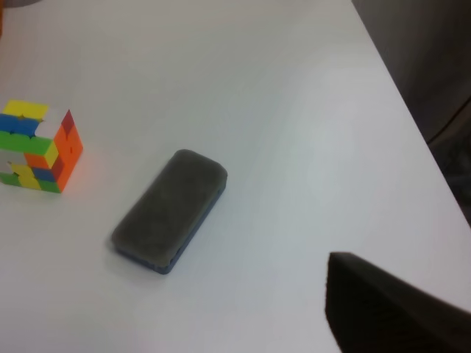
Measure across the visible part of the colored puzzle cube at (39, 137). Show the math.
True span ≈ 7.1 cm
Endpoints: (32, 187), (45, 105)
Span in the image = √((45 - 32)² + (187 - 105)²) = 83 px
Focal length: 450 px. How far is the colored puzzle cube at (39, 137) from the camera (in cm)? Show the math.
Depth = focal length × true span / span in the image = 450 × 7.1 / 83 = 38.5 cm
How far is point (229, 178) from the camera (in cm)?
42.9
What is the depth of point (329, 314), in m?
0.12
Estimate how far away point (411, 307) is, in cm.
8.7
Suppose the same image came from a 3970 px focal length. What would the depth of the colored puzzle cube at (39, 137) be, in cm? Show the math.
Depth = focal length × true span / span in the image = 3970 × 7.1 / 83 = 339.6 cm
